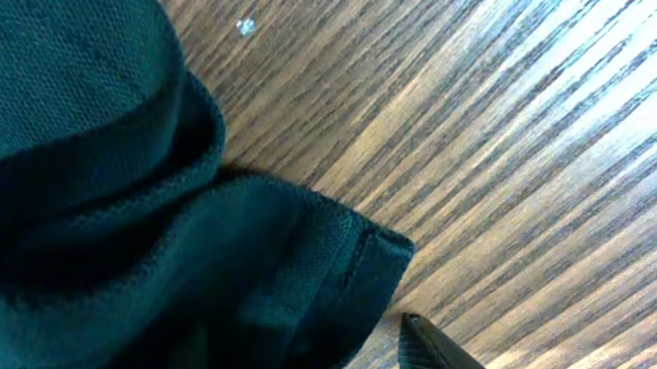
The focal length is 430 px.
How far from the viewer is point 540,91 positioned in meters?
0.073

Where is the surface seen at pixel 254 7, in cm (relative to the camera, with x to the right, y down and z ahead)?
(-1.2, -2.8, 6.7)

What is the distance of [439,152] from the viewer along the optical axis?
7.8 cm

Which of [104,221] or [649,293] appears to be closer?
[104,221]

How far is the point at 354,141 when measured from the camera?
7.7cm

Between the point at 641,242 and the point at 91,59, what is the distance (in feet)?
0.349

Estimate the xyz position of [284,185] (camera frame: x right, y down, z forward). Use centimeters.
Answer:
(-0.8, 0.0, 8.0)

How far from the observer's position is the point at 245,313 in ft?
0.295

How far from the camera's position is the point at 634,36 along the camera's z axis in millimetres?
69

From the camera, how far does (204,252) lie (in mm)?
79

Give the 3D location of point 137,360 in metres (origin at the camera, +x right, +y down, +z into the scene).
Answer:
(-0.032, 0.030, 0.071)

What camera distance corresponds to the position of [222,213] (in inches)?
3.02

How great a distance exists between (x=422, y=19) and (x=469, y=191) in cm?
3.3

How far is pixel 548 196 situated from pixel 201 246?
0.214 ft

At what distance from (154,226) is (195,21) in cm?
3.5

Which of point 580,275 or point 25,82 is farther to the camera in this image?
point 580,275

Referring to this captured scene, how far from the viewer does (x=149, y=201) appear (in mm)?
69

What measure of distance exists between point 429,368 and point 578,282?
3.8cm

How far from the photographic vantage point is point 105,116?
70mm

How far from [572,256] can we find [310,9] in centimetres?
6.9
